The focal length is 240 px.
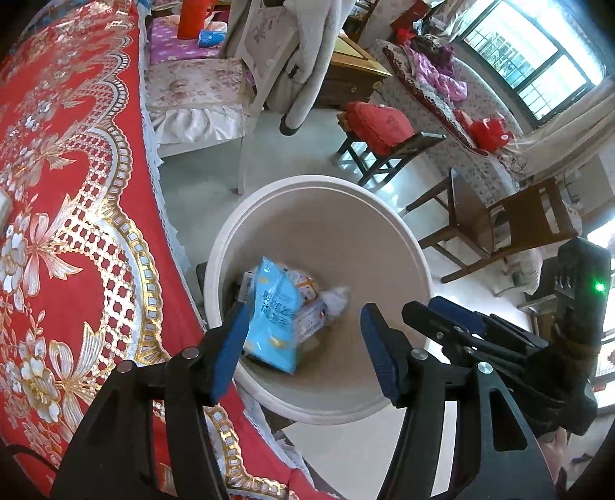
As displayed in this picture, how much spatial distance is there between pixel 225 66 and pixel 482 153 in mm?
1870

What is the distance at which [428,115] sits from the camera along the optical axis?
5.114 feet

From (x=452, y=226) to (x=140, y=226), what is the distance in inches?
42.24

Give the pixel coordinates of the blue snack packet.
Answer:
(274, 317)

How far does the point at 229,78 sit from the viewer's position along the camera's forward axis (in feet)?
1.94

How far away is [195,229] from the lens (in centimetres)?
85.9

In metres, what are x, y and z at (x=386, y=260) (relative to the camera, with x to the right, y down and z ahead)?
(0.115, 0.012, 0.319)

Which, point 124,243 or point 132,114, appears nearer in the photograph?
point 124,243

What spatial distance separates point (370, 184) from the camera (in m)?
1.33

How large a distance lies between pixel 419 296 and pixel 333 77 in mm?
1400

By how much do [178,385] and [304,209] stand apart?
257mm

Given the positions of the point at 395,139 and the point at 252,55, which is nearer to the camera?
the point at 252,55

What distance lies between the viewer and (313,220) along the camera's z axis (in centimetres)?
32.4

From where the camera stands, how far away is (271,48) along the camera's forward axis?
454mm

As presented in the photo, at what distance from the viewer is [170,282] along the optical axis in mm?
143

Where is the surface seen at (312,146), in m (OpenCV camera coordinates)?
(0.044, -0.592, 1.250)

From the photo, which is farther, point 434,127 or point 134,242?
point 434,127

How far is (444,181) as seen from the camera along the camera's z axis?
3.551 feet
